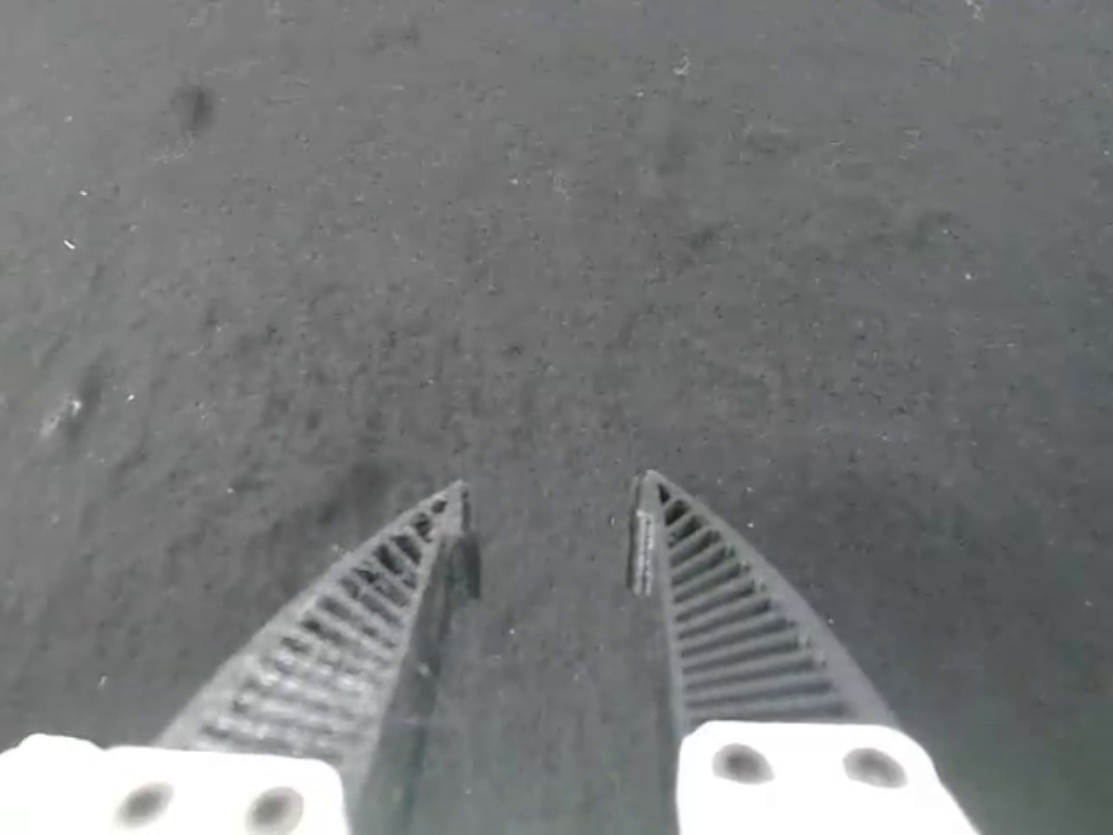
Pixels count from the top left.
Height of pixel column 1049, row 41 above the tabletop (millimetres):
0
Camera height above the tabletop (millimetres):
177
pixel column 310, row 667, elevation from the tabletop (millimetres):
87
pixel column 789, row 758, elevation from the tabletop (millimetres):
91
